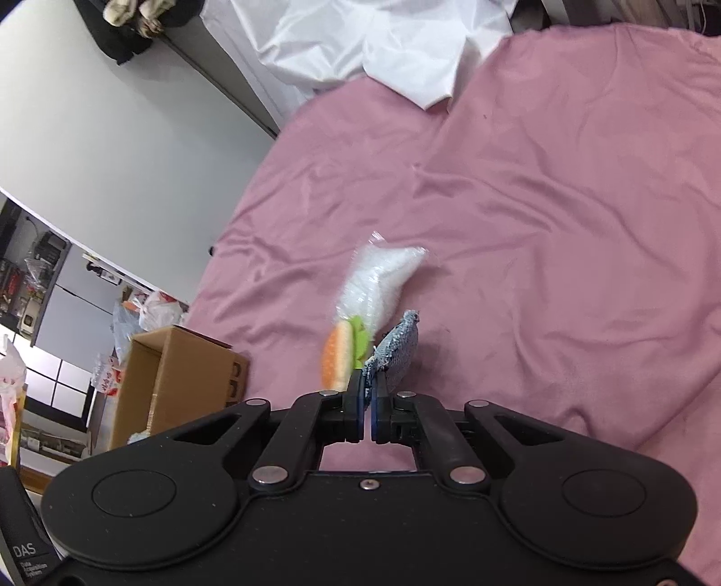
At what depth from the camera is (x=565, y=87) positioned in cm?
23.0

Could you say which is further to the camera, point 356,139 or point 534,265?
point 356,139

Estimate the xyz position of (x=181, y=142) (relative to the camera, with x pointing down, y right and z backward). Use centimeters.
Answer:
(-67.3, -81.7, -118.1)

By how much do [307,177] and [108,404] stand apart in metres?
2.56

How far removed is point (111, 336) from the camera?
1.94m

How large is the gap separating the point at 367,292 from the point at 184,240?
1.35 m

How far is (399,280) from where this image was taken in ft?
0.73

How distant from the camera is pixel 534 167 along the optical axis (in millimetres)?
221

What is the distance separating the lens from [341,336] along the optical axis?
0.704 feet

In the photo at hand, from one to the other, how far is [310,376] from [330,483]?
0.22m

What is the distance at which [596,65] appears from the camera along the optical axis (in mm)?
213

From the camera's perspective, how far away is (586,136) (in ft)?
0.66

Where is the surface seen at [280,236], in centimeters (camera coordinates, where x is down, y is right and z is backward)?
(-7.4, -10.9, -39.6)

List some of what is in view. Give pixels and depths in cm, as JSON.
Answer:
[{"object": "denim pouch", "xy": [399, 350], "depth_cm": 14.8}]

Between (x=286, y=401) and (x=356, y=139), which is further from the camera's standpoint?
(x=356, y=139)

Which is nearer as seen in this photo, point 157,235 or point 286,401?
point 286,401

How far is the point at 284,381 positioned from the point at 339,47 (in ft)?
1.88

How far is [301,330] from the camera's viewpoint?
11.79 inches
